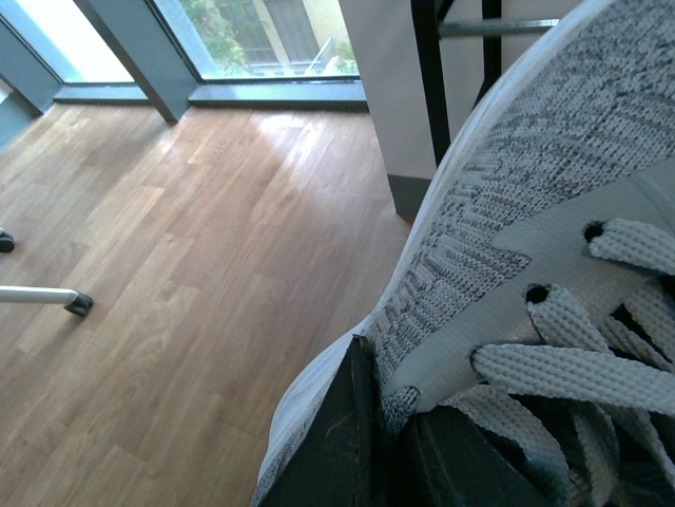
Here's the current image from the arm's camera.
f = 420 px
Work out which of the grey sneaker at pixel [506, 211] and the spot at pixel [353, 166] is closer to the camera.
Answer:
the grey sneaker at pixel [506, 211]
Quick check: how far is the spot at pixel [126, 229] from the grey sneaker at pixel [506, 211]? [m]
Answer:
1.32 meters
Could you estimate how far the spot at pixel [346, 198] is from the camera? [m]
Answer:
1.02 meters
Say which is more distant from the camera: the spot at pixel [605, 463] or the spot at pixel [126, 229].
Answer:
the spot at pixel [126, 229]
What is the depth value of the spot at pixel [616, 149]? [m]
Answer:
0.07 meters
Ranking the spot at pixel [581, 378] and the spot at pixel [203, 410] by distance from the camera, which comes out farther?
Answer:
the spot at pixel [203, 410]
